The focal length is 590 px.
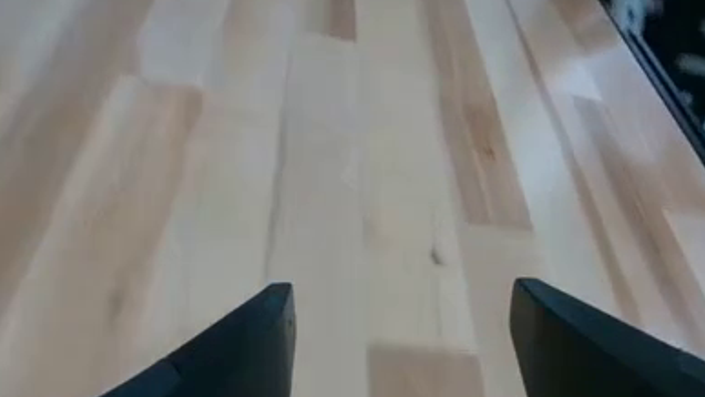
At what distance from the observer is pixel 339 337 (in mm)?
231

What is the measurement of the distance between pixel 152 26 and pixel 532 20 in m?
0.30

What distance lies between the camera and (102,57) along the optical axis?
31.9cm

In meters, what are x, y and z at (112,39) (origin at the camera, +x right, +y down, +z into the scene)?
(-0.137, -0.091, 0.333)

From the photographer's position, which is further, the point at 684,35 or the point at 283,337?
the point at 684,35

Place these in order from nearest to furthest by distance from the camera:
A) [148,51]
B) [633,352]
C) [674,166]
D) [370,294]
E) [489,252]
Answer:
[633,352] < [370,294] < [489,252] < [148,51] < [674,166]

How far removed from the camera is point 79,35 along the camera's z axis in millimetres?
329

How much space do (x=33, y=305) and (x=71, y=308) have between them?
0.043 feet

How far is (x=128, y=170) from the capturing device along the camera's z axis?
0.876 ft

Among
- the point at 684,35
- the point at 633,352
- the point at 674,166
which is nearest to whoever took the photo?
the point at 633,352

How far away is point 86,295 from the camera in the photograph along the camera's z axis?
218 millimetres

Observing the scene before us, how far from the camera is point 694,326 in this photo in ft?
0.92

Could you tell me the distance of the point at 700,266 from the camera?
314mm

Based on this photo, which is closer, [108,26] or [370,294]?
[370,294]

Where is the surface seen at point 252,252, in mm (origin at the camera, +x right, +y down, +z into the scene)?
(-43, 23, 250)

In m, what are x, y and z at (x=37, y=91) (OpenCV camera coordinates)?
(-0.156, -0.053, 0.289)

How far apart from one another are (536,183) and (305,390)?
7.34 inches

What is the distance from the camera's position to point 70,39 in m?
0.32

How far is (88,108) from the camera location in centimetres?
28.9

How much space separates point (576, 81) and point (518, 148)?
0.11m

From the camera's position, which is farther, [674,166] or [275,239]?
[674,166]

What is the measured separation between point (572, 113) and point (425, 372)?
23.8 cm

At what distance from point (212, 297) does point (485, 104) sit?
224mm
